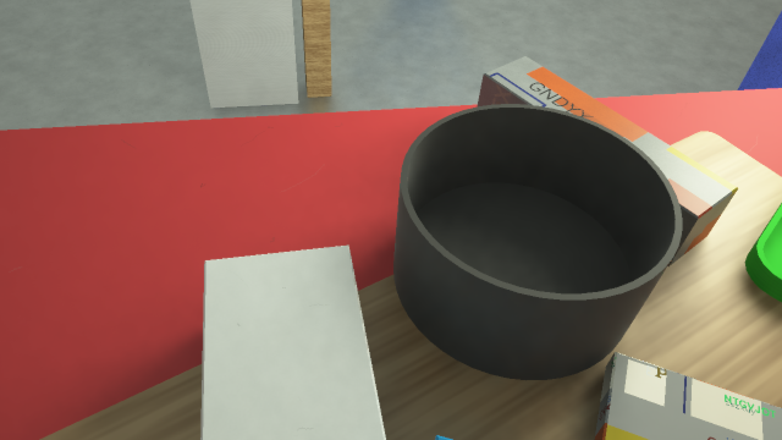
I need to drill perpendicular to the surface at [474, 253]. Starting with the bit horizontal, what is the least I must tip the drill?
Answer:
90 degrees
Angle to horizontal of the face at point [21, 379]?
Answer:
0 degrees
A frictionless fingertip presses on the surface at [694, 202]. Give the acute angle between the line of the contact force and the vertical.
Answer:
0 degrees
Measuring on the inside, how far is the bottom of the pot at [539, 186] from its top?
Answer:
47 millimeters
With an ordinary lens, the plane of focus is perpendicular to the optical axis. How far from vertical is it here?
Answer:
46 degrees
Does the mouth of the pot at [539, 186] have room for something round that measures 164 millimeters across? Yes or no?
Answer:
no
